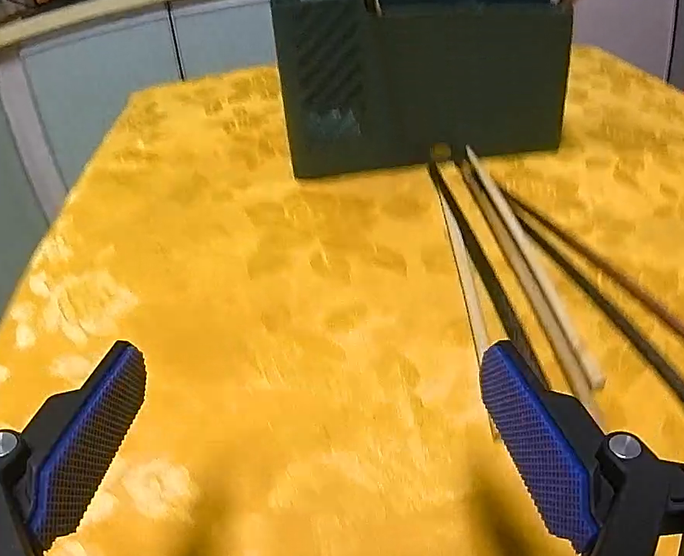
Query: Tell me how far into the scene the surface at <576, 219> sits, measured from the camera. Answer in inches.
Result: It's roughly 10.7 in from the lens.
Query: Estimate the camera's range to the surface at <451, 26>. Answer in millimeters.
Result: Somewhere near 261 mm.
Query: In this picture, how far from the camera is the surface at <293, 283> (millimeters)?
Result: Depth: 248 mm.
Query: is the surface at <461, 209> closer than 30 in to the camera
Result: yes
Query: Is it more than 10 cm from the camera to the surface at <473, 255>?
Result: yes
